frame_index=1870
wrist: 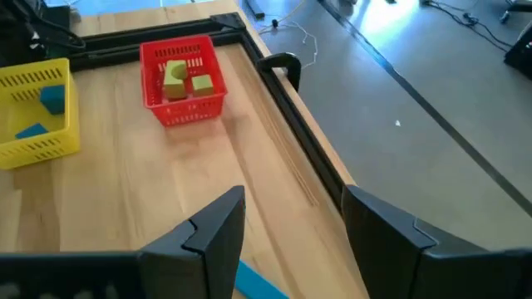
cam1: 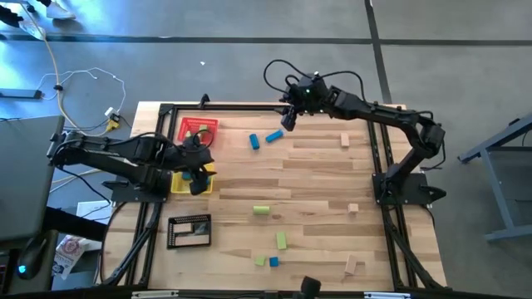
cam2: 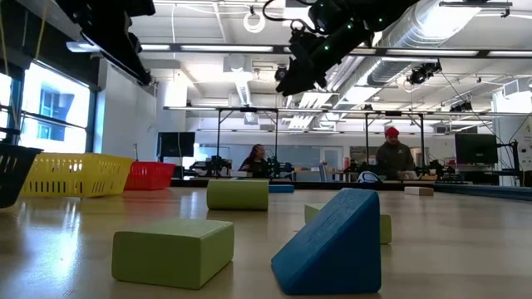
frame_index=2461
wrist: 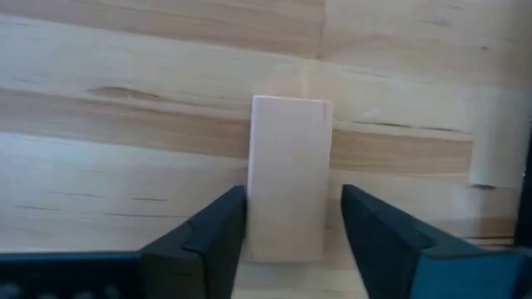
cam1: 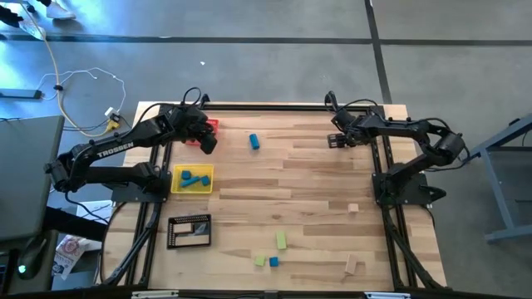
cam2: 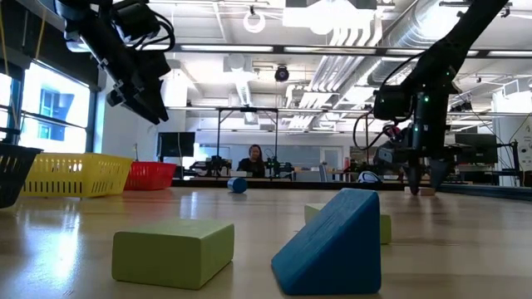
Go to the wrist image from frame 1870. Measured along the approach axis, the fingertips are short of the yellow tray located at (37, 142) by 21 centimetres.
